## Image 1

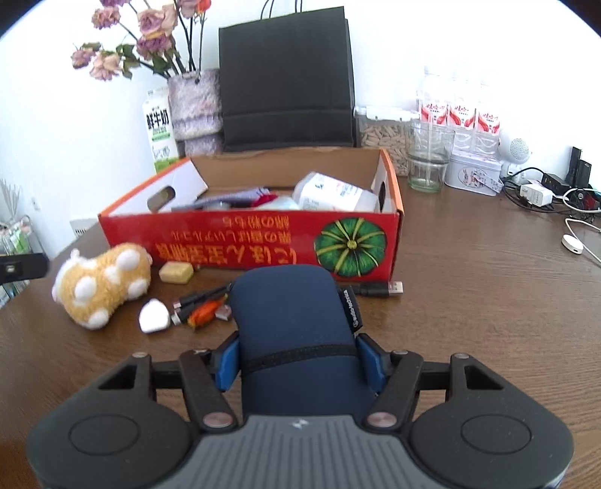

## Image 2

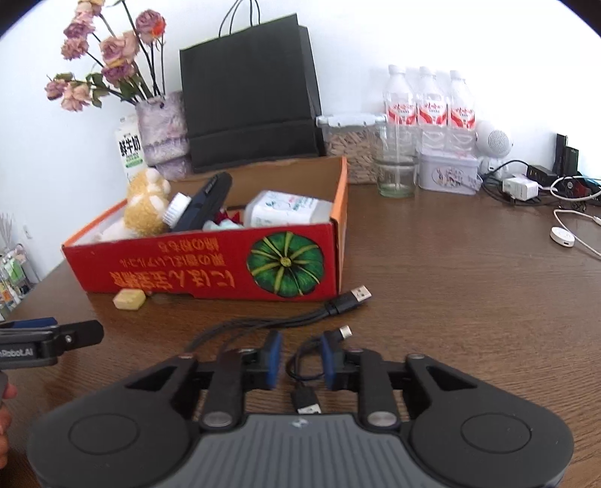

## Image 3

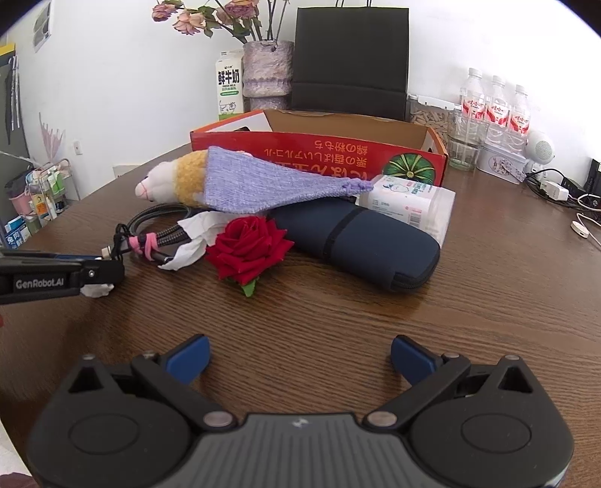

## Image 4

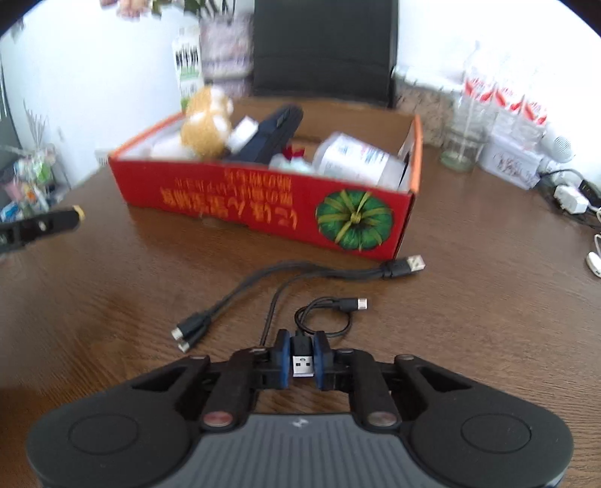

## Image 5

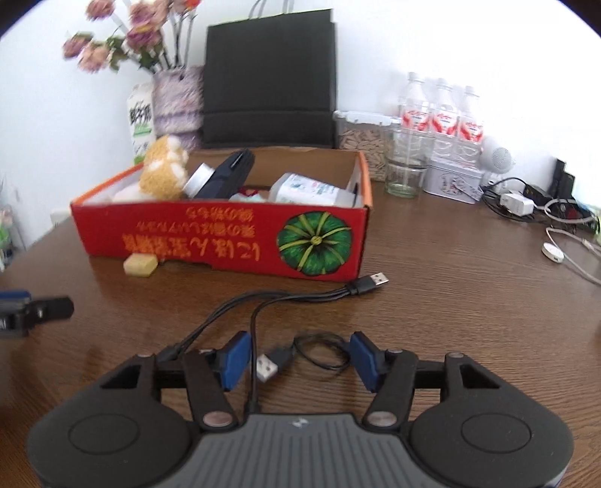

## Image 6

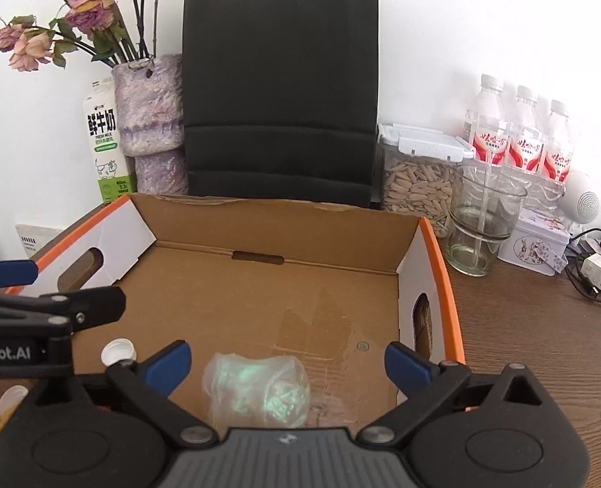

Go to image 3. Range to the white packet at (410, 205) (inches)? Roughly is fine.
The z-distance from the camera to the white packet at (410, 205) is 9 inches.
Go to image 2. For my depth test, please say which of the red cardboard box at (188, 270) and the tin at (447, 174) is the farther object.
Between the red cardboard box at (188, 270) and the tin at (447, 174), the more distant from the lens is the tin.
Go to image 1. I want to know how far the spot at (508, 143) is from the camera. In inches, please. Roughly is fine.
The spot at (508, 143) is at a depth of 16 inches.
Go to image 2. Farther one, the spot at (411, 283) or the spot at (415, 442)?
Comparing the spot at (411, 283) with the spot at (415, 442), the object at greater depth is the spot at (411, 283).
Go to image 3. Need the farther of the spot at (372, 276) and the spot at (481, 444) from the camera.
Of the spot at (372, 276) and the spot at (481, 444), the camera is farther from the spot at (372, 276).
